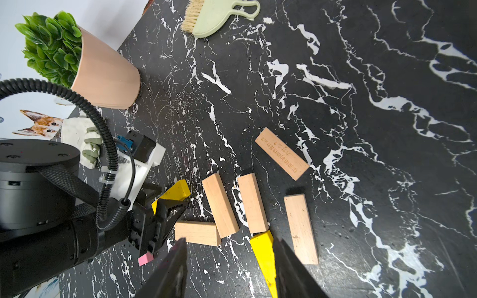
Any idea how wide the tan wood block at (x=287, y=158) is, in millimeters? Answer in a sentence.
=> Width-wise, the tan wood block at (x=287, y=158) comes in at 24 mm.
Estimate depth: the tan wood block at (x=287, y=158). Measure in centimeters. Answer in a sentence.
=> The distance from the camera to the tan wood block at (x=287, y=158) is 22 cm.
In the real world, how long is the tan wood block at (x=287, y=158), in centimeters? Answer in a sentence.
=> Physically, the tan wood block at (x=287, y=158) is about 7 cm in length.
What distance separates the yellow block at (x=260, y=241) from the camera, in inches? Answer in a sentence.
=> The yellow block at (x=260, y=241) appears at a camera distance of 9 in.
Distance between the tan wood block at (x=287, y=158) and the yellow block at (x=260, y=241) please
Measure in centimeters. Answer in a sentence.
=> The actual distance between the tan wood block at (x=287, y=158) and the yellow block at (x=260, y=241) is close to 11 cm.
